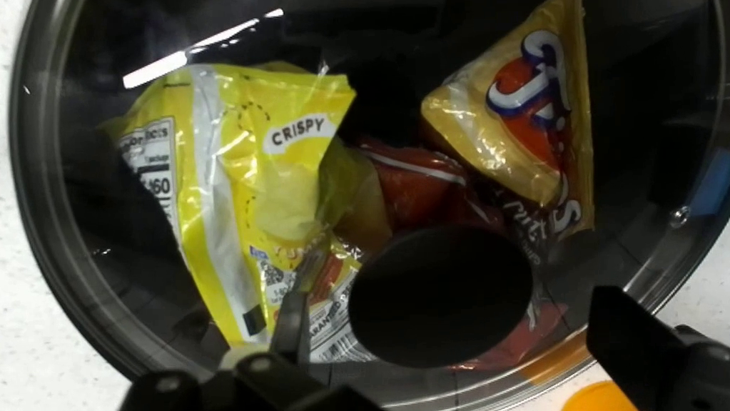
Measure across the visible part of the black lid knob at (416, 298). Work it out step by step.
Real size ≈ 6.0 cm
Edge pixels: (347, 306), (532, 286)
Apparent size = √((532 - 347)² + (306 - 286)²) = 186 px
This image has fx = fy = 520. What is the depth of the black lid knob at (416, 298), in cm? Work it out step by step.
Distance from the camera = focal length · real size / apparent size = 520 · 6.0 / 186 = 16.8 cm
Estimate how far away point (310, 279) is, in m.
0.201
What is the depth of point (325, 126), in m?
0.174
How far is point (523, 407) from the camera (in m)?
0.379
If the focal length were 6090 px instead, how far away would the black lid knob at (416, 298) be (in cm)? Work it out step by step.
Distance from the camera = focal length · real size / apparent size = 6090 · 6.0 / 186 = 196.5 cm
